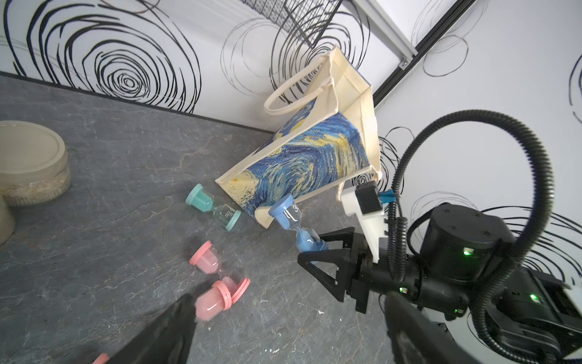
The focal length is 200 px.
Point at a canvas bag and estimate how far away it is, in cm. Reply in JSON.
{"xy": [322, 149], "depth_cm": 38.6}
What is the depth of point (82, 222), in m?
0.298
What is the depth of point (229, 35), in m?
0.478
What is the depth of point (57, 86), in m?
0.415
